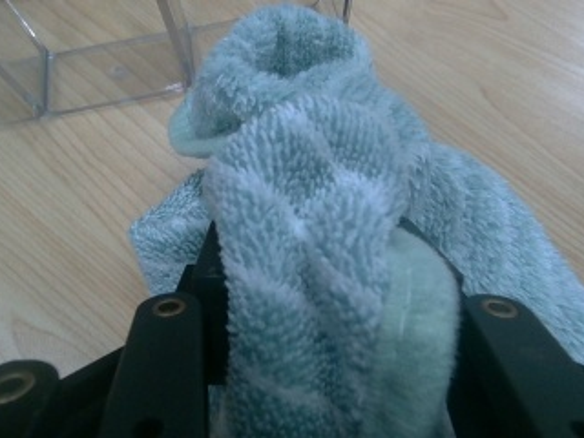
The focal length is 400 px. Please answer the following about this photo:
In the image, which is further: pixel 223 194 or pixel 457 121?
pixel 457 121

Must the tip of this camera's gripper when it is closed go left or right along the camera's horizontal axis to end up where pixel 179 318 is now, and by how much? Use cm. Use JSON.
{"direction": "left", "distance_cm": 2.3}

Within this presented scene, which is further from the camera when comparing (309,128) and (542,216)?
(542,216)

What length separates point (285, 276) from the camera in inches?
2.95

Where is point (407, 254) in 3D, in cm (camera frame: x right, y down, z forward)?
(2.2, 0.7, 7.8)

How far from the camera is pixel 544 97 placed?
0.670 ft

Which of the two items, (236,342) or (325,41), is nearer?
(236,342)

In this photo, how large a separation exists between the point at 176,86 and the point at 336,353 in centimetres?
18.1

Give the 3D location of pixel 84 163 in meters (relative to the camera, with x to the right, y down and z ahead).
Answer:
(-0.103, -0.028, 0.192)

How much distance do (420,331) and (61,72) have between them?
0.232 meters

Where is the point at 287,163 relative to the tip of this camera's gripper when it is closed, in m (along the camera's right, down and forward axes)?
(-0.004, -0.018, -0.032)

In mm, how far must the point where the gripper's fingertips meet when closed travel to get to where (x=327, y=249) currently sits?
39

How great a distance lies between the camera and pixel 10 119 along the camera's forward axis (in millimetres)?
202

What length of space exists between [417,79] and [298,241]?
16.6 centimetres

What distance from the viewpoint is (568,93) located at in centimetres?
20.5

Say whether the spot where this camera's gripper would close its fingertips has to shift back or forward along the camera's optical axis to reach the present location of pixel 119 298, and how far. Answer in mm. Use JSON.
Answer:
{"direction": "forward", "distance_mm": 55}

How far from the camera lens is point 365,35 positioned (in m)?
0.220

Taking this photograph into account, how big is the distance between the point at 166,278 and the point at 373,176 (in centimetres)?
7.3

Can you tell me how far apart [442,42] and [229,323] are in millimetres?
206

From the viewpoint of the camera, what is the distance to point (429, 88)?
0.207 meters

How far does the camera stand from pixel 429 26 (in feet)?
0.729

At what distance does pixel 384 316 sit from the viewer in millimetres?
69

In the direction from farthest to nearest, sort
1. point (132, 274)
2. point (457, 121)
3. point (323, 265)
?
1. point (457, 121)
2. point (132, 274)
3. point (323, 265)

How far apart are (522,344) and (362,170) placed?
0.041 m

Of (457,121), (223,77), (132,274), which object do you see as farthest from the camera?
(457,121)

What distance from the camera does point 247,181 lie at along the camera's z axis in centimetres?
7.9

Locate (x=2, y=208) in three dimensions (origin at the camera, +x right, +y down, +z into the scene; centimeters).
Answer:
(-14.0, -0.5, 18.4)
